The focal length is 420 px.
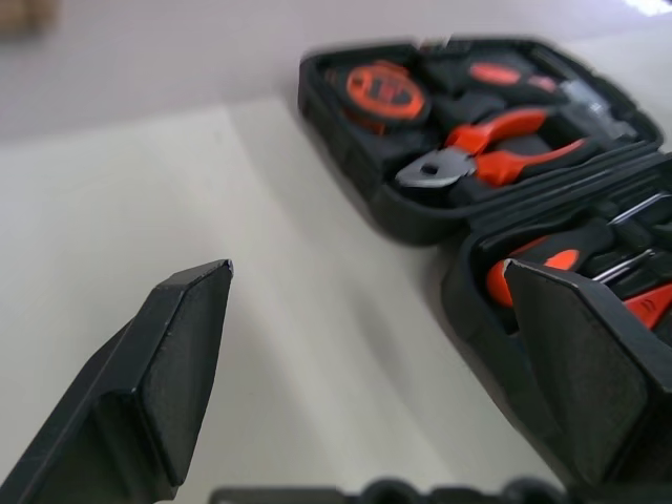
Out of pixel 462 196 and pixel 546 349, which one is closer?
pixel 546 349

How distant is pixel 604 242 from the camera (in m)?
0.199

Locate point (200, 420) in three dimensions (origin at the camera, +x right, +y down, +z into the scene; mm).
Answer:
(-25, 31, 78)

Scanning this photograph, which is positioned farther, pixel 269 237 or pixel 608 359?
pixel 269 237

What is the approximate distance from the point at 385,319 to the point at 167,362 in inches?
4.68

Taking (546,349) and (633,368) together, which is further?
(546,349)

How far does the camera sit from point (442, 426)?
0.500 feet

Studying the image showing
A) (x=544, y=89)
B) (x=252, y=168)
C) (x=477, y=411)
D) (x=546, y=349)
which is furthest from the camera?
(x=544, y=89)

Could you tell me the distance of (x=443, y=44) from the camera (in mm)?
269

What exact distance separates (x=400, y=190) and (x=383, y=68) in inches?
3.75

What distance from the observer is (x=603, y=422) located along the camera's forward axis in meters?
0.067

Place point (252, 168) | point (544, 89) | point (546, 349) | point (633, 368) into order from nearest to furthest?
point (633, 368) < point (546, 349) < point (252, 168) < point (544, 89)

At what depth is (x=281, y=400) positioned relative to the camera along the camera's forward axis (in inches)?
5.65

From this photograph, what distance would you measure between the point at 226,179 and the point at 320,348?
9.3 centimetres

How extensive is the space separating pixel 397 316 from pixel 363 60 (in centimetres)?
15.5

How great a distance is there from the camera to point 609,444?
6.6 centimetres

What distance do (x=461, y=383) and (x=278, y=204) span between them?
0.112m

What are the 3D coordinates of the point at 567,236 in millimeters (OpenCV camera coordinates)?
(111, -9, 194)

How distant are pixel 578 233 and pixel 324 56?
0.162 m

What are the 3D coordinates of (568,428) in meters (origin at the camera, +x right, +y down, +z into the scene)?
(0.044, 0.032, 0.076)

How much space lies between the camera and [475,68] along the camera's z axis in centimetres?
26.5

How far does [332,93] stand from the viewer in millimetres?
215

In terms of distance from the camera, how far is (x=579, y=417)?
0.240ft
